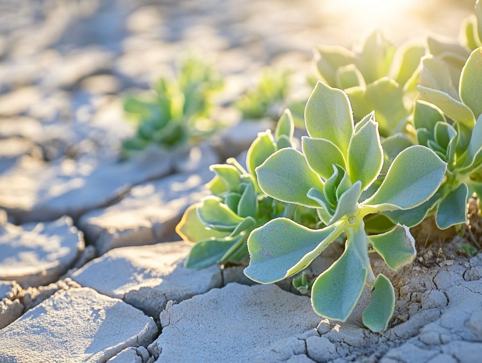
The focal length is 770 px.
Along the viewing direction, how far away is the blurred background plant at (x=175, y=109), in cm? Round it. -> I'd say 65 cm.
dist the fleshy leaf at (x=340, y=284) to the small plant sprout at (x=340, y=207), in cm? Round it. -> It's about 4 cm.
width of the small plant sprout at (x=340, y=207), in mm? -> Around 78 mm across.
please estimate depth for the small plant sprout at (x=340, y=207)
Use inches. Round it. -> Somewhere near 13 in.
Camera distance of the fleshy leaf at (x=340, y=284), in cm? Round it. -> The camera is 35 cm from the fleshy leaf at (x=340, y=284).
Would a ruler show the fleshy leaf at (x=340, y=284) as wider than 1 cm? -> Yes.
